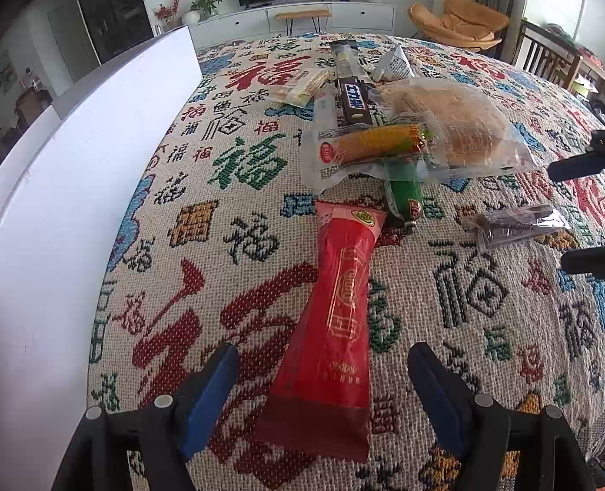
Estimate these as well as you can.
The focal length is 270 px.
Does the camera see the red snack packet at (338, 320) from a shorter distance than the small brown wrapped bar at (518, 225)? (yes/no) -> Yes.
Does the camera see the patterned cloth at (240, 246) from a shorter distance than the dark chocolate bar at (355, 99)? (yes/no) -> Yes.
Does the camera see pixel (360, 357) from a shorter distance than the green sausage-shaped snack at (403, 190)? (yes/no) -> Yes.
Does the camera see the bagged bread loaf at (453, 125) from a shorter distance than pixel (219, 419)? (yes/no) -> No.
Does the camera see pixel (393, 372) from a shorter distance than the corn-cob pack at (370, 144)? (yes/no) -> Yes.
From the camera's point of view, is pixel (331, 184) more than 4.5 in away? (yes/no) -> Yes.
